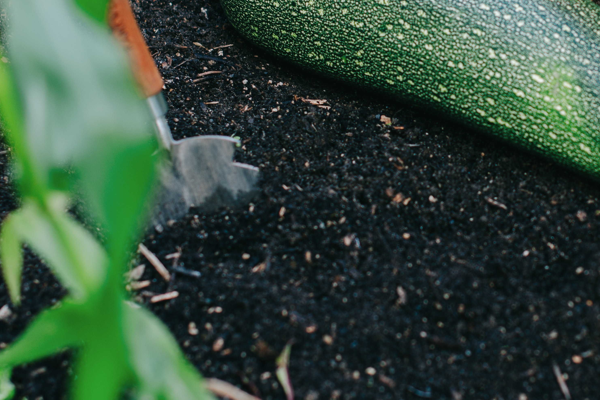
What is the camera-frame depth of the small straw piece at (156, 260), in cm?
85.0
